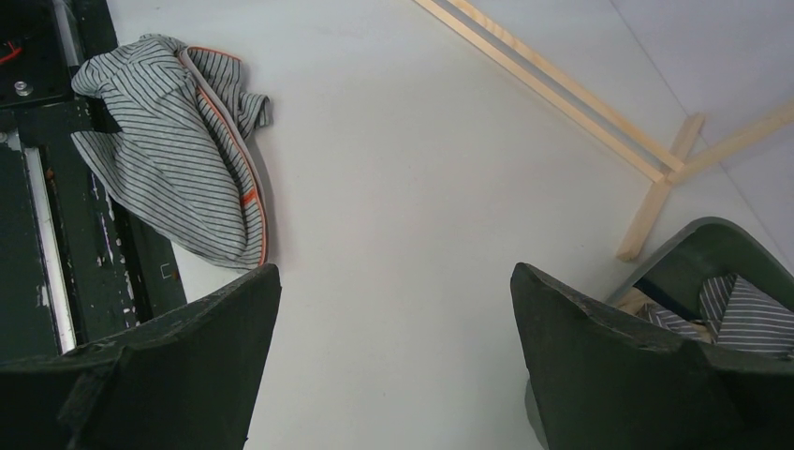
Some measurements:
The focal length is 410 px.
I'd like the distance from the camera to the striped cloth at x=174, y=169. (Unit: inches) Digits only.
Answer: 14.9
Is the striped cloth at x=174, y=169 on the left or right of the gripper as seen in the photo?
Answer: left
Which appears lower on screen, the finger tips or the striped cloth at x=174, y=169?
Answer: the finger tips
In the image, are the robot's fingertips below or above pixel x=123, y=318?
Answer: above
